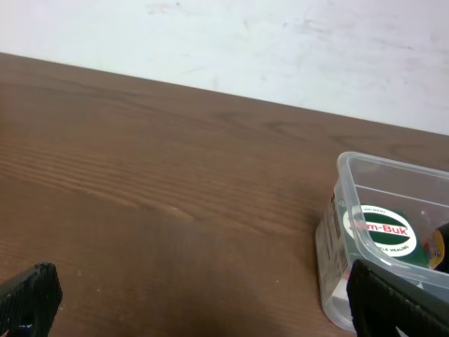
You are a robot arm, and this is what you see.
remaining TCP advance to the container seen at 428,195? Measure in inches. Just the number.
7.1

right of the claw: the container seen at 428,195?
yes

